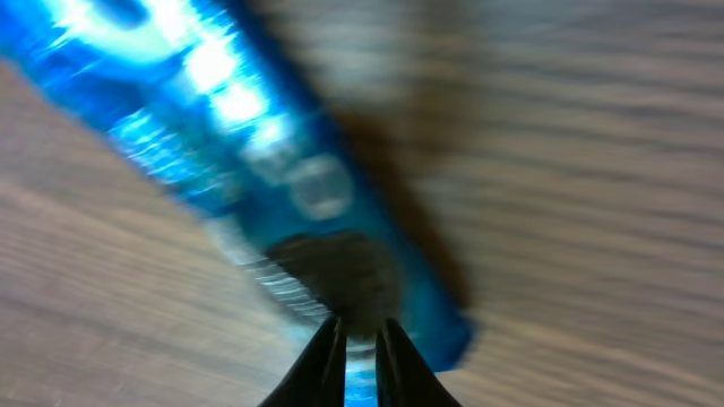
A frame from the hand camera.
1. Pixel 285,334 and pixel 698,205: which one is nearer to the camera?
Pixel 698,205
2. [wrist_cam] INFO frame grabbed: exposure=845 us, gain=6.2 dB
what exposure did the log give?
845 us
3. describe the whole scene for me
A shiny blue packet with a dark round patch and some pale markings lies diagonally on a brown wood-grain surface. The dark tips of what looks like the gripper poke in at the bottom edge. The whole image is quite blurry, with bright glare on the upper part of the packet.
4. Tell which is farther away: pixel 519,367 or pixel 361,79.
Pixel 519,367
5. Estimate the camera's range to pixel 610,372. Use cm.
14.7 centimetres
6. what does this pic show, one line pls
A blurry close-up of a glossy blue packet on a wood-look surface, with dark gripper tips at the bottom edge.
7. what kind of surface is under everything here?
It's a brown surface with a wood-grain look.
